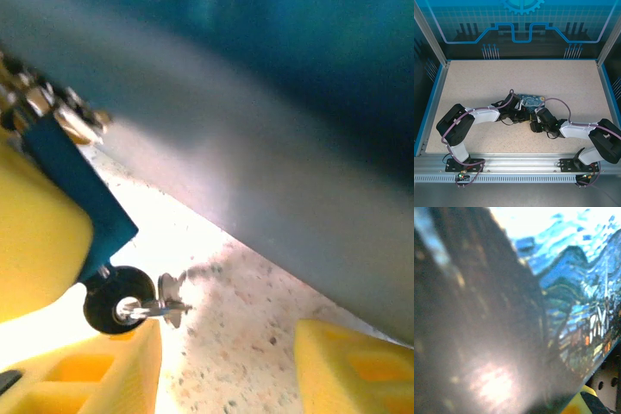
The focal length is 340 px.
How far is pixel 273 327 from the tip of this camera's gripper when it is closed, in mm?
15

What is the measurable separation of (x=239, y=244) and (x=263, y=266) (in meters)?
0.010

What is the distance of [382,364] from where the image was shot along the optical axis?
2.70 inches

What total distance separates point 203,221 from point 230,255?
1.4cm

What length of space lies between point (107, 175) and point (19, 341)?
0.066 metres

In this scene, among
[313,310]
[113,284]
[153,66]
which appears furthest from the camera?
[313,310]

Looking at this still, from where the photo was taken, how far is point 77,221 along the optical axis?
0.156ft

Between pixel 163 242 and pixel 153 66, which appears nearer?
pixel 153 66

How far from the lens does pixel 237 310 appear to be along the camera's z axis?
0.102 m

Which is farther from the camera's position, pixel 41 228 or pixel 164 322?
pixel 164 322

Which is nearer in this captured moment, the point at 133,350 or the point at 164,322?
the point at 133,350

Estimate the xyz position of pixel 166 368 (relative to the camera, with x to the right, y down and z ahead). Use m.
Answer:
(-0.013, 0.051, 0.105)

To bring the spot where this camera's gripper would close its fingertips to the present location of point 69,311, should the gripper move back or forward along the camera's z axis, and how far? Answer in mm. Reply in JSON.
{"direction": "forward", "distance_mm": 25}

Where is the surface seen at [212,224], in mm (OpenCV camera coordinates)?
(2, 6, 108)

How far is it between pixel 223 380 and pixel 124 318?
0.049 meters

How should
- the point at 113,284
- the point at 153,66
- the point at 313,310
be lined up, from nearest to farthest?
1. the point at 153,66
2. the point at 113,284
3. the point at 313,310

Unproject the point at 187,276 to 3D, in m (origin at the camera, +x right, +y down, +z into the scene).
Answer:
(-0.006, 0.022, 0.108)

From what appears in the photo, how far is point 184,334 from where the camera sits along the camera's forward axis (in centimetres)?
10.5

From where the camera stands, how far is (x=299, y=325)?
8.6 centimetres

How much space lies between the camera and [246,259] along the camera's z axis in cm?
10.4

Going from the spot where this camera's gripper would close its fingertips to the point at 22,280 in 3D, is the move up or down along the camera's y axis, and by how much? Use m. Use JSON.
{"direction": "up", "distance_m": 0.026}

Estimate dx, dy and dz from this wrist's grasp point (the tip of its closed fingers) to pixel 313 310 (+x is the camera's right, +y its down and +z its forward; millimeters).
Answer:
(25, -6, 4)

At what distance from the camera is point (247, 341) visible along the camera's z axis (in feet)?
0.328

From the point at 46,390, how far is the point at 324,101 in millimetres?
64

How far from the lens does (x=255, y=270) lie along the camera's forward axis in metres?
0.103

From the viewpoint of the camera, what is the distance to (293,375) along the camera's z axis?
9.5 centimetres
